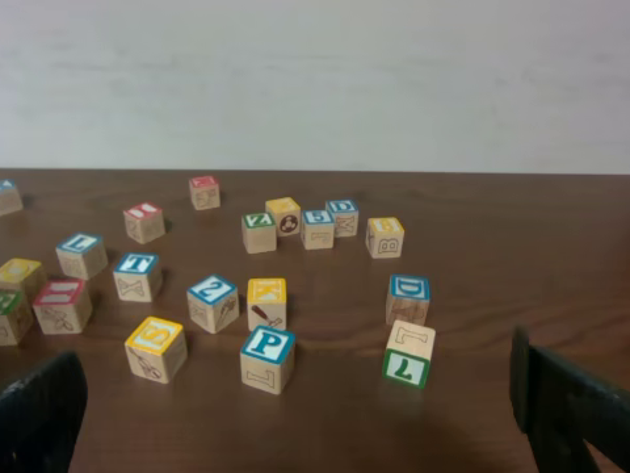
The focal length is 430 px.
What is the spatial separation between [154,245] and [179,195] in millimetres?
117

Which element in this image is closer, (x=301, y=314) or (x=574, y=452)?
(x=574, y=452)

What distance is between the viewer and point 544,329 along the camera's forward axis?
368mm

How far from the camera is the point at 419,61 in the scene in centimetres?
56.6

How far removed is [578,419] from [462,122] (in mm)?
592

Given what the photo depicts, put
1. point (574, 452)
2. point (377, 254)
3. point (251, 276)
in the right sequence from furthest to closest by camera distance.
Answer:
1. point (377, 254)
2. point (251, 276)
3. point (574, 452)

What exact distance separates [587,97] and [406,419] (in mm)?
557

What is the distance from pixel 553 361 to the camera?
0.282ft

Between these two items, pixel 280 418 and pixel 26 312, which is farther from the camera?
pixel 26 312

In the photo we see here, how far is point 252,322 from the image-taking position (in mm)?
337

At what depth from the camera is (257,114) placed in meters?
0.584

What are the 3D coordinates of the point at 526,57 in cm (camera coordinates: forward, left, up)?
(57.5, -28.1, 23.8)

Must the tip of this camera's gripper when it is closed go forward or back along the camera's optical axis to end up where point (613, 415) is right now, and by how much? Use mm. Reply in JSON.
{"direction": "back", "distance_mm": 25}

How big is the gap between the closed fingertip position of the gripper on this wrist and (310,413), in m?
0.206

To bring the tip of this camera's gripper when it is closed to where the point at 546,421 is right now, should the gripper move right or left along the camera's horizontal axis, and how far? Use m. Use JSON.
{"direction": "right", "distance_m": 0.051}

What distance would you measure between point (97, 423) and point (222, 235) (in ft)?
0.777

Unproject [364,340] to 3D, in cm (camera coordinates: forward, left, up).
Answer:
(34.3, -3.9, -8.3)

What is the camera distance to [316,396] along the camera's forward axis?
0.295 meters

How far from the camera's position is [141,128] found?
57.9 centimetres

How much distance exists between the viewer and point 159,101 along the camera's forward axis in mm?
563

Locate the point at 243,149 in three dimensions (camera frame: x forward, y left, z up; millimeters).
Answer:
(607, 103, 125)

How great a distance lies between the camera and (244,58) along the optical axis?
0.546 m

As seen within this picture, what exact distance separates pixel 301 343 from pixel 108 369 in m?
0.144

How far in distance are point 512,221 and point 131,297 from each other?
0.438 metres

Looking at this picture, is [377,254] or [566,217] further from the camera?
[566,217]

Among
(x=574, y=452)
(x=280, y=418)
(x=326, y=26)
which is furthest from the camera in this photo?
(x=326, y=26)

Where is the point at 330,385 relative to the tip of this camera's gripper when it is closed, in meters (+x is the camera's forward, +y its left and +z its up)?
(0.208, -0.015, -0.071)
